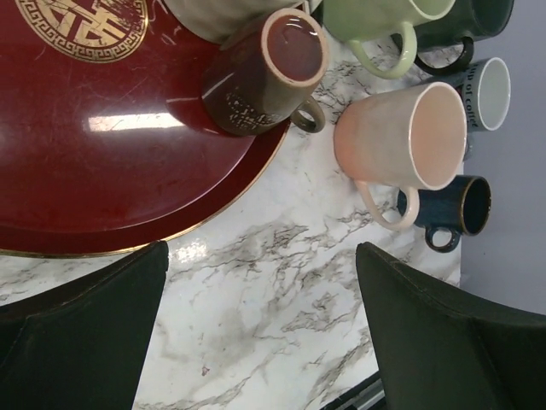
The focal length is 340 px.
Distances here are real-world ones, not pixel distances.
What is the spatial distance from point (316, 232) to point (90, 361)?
0.846ft

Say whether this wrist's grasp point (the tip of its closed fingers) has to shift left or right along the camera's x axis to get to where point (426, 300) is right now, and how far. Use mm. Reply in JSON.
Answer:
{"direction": "right", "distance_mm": 44}

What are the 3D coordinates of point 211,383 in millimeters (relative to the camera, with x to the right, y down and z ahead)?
(-55, 149, 283)

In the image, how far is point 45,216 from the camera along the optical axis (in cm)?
19.9

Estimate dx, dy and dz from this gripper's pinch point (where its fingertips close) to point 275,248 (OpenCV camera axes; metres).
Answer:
(0.007, 0.017, 0.155)

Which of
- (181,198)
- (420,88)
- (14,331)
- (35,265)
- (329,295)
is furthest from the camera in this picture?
(329,295)

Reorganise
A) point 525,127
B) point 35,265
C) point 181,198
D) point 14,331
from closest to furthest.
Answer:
point 14,331, point 35,265, point 181,198, point 525,127

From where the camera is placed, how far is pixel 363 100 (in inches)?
12.29

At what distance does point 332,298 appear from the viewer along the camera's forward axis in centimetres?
35.5

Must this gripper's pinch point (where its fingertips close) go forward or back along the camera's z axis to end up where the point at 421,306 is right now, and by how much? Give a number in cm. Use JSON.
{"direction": "back", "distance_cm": 6.4}

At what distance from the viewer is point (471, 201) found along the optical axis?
372mm

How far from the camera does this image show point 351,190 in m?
0.352

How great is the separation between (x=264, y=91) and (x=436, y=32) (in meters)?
0.231

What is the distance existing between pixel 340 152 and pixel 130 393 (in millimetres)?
266

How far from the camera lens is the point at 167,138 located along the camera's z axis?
0.234 m

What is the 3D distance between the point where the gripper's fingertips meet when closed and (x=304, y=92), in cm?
9.6

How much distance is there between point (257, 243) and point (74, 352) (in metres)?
0.213

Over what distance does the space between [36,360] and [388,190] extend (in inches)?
14.56

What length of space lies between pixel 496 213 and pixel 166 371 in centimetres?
50.2

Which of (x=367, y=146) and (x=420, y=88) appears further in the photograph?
(x=367, y=146)

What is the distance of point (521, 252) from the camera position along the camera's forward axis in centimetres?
48.8

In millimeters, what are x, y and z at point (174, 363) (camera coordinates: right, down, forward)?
(-80, 122, 262)

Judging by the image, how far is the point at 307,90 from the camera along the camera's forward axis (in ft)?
0.616

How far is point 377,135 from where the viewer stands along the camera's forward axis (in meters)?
0.279

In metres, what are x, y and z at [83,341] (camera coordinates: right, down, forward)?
(-0.050, 0.034, 0.086)

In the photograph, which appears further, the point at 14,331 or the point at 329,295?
the point at 329,295

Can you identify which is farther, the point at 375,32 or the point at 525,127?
the point at 525,127
